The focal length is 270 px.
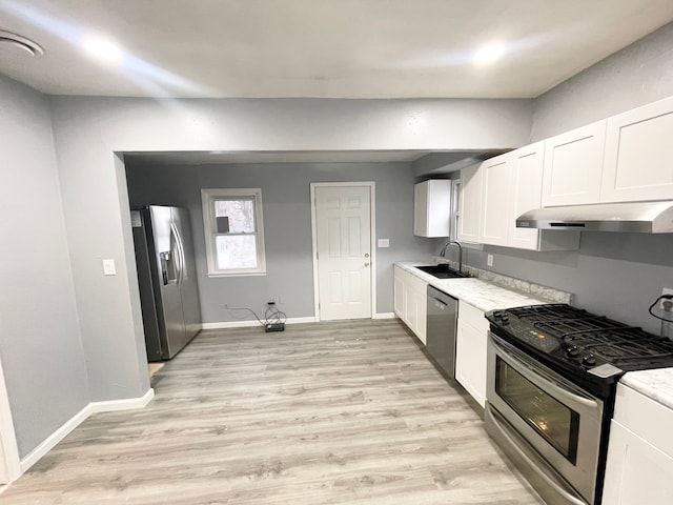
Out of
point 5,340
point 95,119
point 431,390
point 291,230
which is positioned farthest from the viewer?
point 291,230

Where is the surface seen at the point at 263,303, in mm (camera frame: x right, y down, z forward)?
(-1132, 790, 4230)

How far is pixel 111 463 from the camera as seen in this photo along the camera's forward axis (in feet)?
6.24

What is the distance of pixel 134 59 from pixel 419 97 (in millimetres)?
2023

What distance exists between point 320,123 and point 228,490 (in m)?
2.65

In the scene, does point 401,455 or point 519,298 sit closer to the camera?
point 401,455

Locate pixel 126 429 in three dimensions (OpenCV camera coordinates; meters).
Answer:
(-1.69, 1.43, 2.20)

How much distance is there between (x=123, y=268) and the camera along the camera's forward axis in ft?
7.40

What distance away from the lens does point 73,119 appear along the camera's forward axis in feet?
6.88

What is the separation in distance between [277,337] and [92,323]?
206cm

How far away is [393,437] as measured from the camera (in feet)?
6.78

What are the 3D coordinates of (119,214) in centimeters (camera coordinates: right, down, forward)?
(-176, -31, 221)

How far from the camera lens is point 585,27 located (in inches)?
57.4

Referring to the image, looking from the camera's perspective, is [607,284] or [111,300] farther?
[111,300]

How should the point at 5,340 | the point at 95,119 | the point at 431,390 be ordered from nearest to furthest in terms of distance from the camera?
the point at 5,340
the point at 95,119
the point at 431,390

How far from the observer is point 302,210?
13.6ft

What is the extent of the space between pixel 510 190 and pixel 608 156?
0.75m

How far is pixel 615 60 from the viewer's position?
170 centimetres

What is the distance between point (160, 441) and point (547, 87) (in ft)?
13.4

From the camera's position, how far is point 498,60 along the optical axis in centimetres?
176

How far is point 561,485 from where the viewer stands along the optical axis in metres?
1.44

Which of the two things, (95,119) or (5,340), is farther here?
(95,119)

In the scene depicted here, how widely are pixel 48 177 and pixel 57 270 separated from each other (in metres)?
0.71
